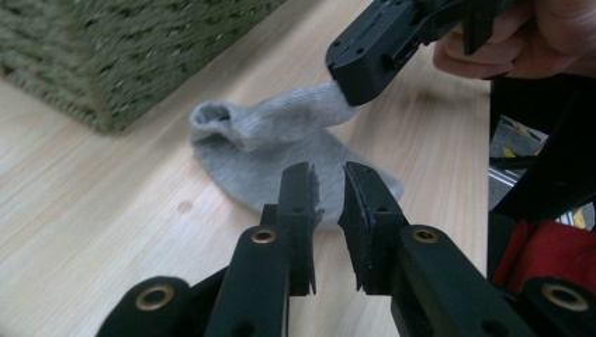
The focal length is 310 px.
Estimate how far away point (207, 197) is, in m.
0.14
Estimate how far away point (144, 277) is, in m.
0.12
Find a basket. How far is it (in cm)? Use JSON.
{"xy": [100, 55], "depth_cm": 12.0}
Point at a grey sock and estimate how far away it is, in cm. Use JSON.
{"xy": [250, 141], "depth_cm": 11.0}
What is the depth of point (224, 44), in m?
0.20
